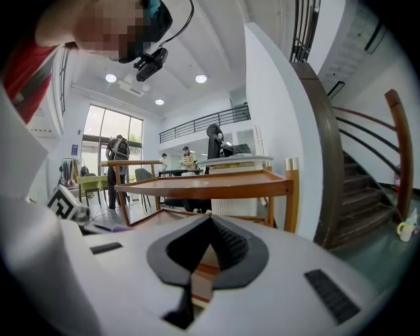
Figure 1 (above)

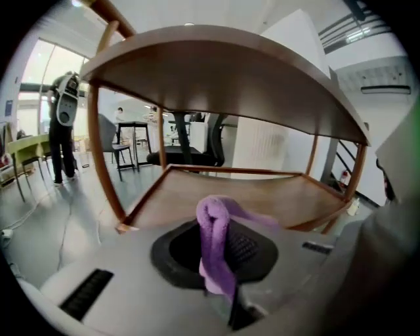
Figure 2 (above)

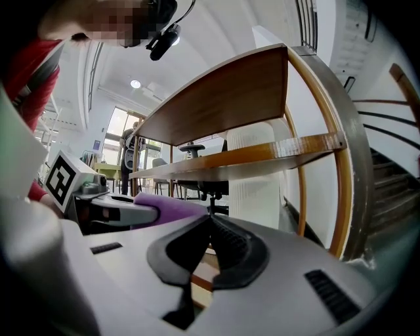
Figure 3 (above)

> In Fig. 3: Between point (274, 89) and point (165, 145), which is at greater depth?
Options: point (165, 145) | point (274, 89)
point (165, 145)
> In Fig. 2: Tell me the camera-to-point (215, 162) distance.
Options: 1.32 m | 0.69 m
0.69 m
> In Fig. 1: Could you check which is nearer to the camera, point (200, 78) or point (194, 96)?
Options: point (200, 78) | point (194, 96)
point (200, 78)
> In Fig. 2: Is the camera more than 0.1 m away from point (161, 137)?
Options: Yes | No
Yes
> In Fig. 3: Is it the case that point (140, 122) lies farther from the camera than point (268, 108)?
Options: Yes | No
Yes
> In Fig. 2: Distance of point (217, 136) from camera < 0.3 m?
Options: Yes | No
No
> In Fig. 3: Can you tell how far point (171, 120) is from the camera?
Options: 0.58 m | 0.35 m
0.35 m
